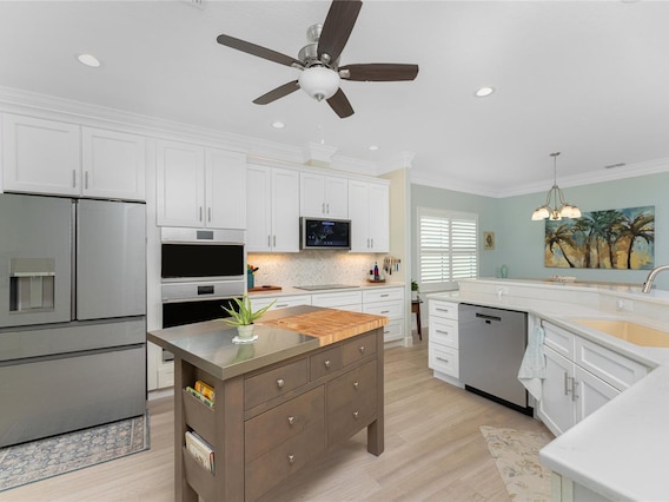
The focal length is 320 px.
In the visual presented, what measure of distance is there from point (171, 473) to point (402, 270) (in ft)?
12.3

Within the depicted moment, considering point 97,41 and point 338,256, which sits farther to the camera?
point 338,256

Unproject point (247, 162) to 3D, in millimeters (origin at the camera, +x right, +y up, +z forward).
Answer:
(-1064, 1090, 3861)

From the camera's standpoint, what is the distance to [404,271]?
16.0 feet

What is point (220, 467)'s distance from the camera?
1.36m

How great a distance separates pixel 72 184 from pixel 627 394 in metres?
3.89

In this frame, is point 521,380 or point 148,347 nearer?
point 521,380

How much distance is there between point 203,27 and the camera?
2.05 metres

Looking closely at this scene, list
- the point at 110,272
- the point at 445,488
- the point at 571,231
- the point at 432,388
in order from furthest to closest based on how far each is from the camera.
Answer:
the point at 571,231
the point at 432,388
the point at 110,272
the point at 445,488

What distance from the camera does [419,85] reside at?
276 centimetres

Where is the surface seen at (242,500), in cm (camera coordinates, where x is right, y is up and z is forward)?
(-41, -110, 139)

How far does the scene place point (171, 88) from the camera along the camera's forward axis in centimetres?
276

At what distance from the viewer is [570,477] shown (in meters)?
0.64

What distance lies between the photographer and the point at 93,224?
8.69ft

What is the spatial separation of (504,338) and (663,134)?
360 cm

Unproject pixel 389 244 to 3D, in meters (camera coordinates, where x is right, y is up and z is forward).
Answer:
(0.89, 0.10, 5.16)

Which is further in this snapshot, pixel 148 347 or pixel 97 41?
pixel 148 347

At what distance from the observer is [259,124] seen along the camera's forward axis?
3.56m

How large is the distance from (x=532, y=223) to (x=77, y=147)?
290 inches

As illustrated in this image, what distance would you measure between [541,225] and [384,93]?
514 cm

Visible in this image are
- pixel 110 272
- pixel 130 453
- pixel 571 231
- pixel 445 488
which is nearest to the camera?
pixel 445 488

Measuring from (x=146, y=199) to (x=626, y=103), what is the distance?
4.85 m

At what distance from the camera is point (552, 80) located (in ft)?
8.87
